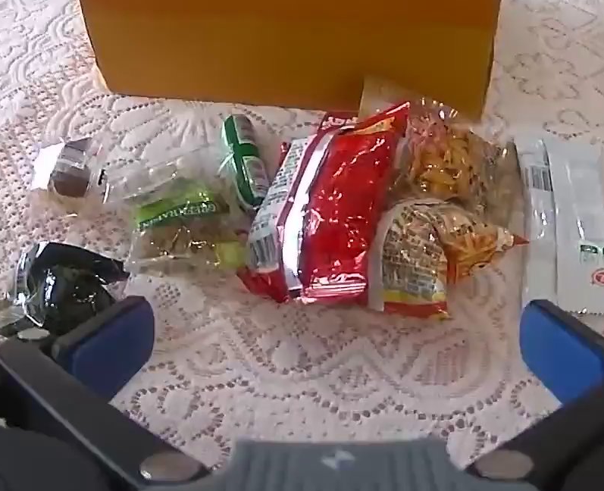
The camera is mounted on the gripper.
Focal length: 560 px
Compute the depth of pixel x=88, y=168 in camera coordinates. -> 33.2cm
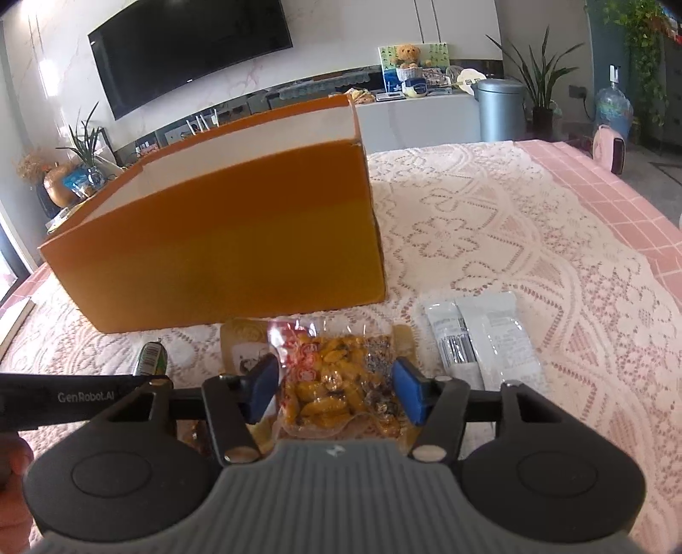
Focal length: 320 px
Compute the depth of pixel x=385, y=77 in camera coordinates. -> 144.9cm
